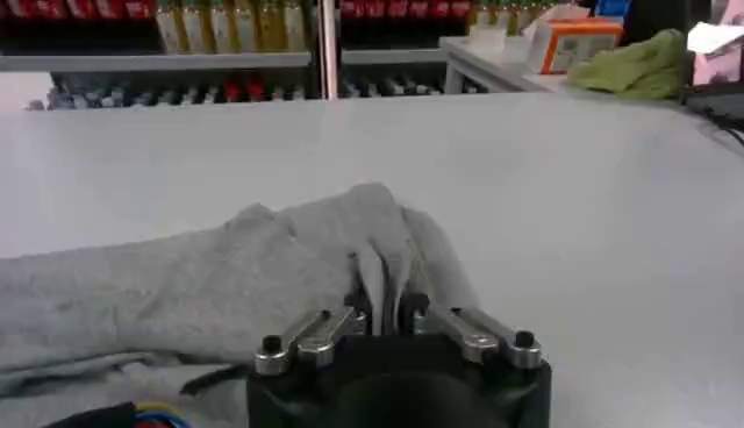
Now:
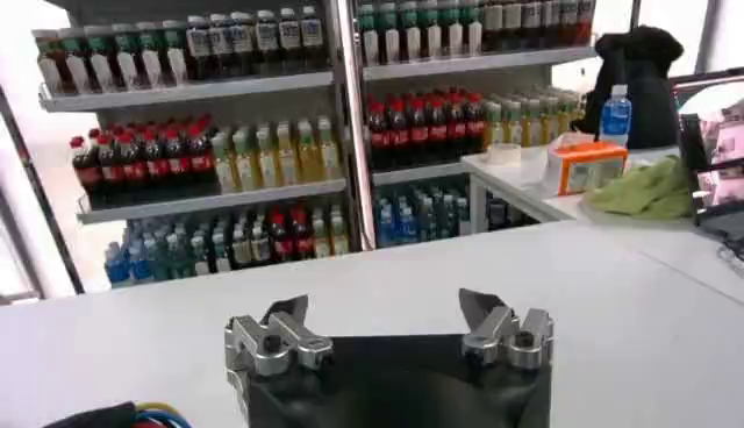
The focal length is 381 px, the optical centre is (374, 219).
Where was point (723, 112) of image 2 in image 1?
out of view
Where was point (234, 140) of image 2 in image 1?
out of view
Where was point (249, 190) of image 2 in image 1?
[198, 53]
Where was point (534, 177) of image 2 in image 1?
[516, 59]
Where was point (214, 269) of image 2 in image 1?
hidden
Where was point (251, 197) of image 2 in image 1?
[200, 61]
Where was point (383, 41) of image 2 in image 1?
out of view
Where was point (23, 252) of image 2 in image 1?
out of view
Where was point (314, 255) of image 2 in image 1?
hidden
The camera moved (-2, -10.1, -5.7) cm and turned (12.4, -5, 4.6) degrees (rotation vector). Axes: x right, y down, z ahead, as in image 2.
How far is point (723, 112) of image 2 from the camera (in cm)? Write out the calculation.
Match in image 1: out of view, so can't triangulate
Depth ≈ 64.2 cm
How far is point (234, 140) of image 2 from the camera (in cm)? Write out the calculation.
Match in image 1: out of view, so can't triangulate
Depth ≈ 126.5 cm
